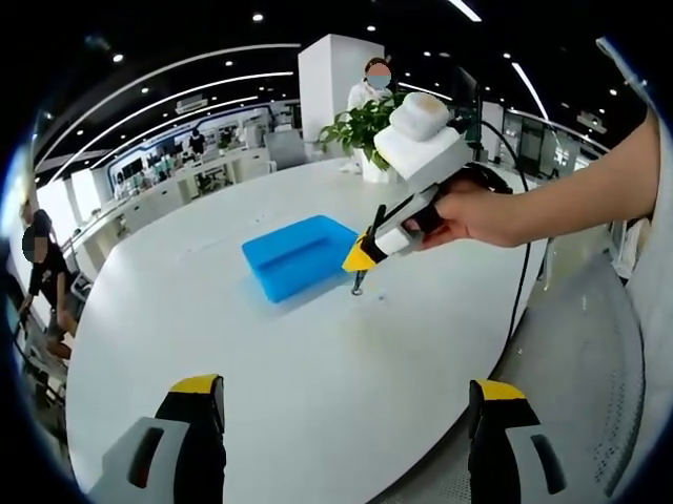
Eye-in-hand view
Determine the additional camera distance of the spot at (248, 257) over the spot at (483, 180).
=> 15.7 cm
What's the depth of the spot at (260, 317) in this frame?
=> 29.4 cm
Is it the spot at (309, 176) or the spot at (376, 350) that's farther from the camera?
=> the spot at (309, 176)
